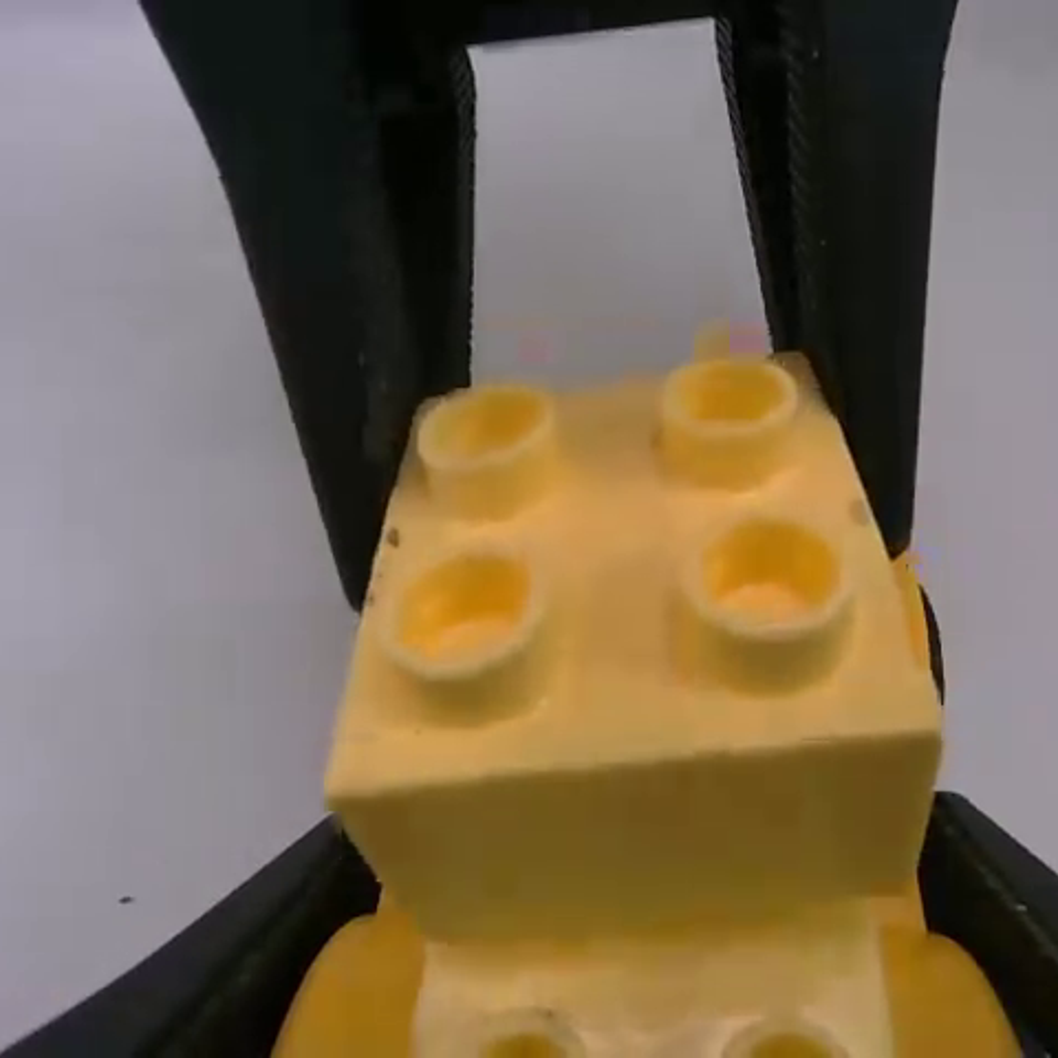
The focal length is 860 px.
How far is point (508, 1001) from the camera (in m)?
0.062
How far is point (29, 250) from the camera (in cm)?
19.1
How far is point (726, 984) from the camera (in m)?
0.062
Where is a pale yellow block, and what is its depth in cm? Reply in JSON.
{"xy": [743, 990], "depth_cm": 6.2}
